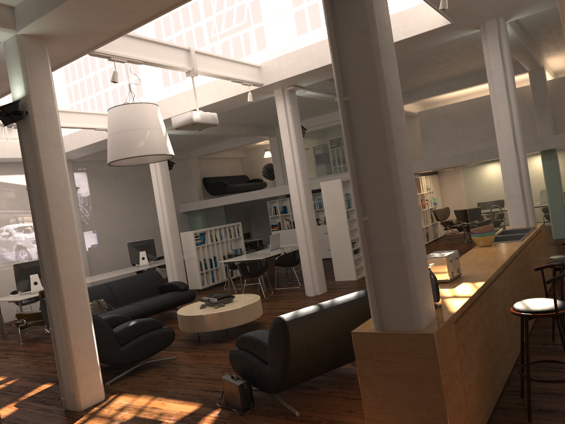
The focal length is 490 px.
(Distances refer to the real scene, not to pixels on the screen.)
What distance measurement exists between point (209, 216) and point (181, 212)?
1407 millimetres

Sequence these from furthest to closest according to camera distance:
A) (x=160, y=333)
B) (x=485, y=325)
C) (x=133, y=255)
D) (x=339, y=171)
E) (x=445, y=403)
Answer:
(x=339, y=171)
(x=133, y=255)
(x=160, y=333)
(x=485, y=325)
(x=445, y=403)

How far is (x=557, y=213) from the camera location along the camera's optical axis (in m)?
13.9

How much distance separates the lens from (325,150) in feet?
60.9

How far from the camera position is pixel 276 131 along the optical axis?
64.0 feet

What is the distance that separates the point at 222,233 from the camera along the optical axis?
16130 mm

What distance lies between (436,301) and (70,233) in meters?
4.84

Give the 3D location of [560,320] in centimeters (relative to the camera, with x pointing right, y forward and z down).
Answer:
(248, 436, 97)

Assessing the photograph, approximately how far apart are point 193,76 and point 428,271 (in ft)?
22.2

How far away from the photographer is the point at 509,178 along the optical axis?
9018mm

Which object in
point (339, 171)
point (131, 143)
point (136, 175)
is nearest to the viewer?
point (131, 143)

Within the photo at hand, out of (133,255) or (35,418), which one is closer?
(35,418)

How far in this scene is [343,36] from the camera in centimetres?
380

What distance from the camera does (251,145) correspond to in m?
23.6

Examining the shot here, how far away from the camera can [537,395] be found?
489cm

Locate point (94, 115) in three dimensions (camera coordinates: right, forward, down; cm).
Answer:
(-497, 1291, -254)

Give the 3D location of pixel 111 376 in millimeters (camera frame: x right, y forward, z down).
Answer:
(-2732, 7803, 2618)

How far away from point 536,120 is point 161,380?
42.0 ft

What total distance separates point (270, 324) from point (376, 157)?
646 centimetres

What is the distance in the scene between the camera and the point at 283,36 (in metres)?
11.9

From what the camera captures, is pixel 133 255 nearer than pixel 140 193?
Yes

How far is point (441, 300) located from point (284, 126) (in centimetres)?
796

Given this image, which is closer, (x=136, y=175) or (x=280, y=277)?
(x=280, y=277)
